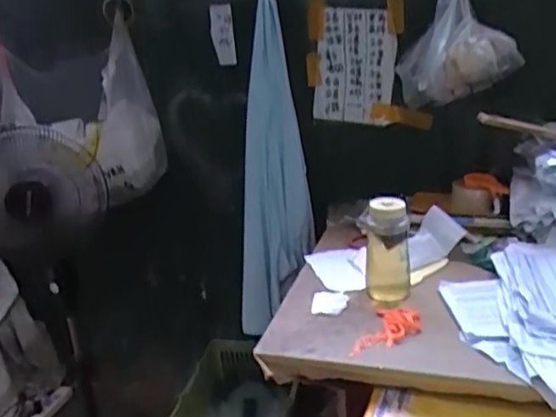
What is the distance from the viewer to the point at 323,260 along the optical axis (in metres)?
1.285

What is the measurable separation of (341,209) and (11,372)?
1.166 meters

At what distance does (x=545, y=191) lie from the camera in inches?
50.79

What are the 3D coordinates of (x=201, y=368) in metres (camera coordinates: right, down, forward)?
(-0.236, 0.494, 1.816)

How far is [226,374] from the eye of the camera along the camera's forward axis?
1.772m

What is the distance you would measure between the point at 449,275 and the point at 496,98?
54.0 centimetres

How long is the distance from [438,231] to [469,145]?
1.248 feet

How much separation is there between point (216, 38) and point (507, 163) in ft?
2.995

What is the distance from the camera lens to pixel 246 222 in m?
1.770

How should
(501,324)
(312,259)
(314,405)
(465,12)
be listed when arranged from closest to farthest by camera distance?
(501,324) → (312,259) → (465,12) → (314,405)

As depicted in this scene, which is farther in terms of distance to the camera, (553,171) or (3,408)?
(3,408)

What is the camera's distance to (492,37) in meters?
1.411

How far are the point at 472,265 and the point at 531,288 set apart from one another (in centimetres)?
20.5

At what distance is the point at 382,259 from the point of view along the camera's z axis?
3.726 ft

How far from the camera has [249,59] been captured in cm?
171.2

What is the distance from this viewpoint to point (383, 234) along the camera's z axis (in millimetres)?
1081

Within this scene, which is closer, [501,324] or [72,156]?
[501,324]

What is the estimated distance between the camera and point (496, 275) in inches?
46.30

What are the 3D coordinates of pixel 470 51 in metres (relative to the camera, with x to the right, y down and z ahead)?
(0.474, -0.387, 1.439)

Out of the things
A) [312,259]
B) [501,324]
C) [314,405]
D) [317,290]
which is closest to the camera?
[501,324]

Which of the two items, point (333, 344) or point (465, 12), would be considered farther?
point (465, 12)

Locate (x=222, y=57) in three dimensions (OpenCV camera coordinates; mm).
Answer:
(-172, -471, 1817)

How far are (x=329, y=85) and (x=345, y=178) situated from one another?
27.5 centimetres
